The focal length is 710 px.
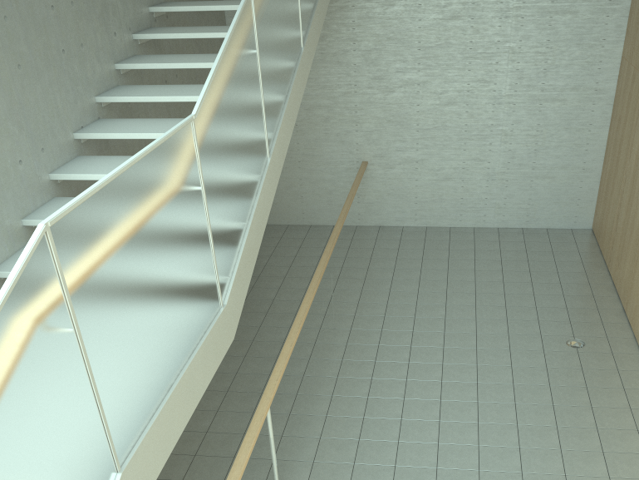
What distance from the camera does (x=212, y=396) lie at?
6.32 metres

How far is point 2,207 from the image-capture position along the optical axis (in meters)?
4.84

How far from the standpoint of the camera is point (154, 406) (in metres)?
3.15

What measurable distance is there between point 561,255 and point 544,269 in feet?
1.62

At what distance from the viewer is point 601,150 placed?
30.9ft

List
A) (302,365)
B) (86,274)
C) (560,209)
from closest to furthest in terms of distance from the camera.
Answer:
(86,274) < (302,365) < (560,209)

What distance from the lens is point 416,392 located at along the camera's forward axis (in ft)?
20.3

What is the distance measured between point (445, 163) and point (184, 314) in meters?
6.79

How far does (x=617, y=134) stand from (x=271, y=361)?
4.99 metres

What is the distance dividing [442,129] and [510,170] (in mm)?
1024

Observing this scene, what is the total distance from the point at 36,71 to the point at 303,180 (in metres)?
5.13

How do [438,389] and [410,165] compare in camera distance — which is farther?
[410,165]

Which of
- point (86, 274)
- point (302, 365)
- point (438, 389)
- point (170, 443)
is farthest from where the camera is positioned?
point (302, 365)

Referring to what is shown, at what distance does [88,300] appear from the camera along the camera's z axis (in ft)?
8.69

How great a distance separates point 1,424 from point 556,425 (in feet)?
15.3

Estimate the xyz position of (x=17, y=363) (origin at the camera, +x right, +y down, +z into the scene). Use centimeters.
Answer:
(-92, 37, 218)

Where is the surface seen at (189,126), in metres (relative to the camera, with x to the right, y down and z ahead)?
(-0.63, -0.51, 3.78)

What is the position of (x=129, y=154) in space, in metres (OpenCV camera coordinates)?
(-1.65, -0.69, 6.77)

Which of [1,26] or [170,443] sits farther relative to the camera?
[1,26]

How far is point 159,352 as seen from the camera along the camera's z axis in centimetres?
325

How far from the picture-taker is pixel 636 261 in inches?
285

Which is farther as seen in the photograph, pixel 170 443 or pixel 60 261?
pixel 170 443

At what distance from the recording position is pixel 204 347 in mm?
3796
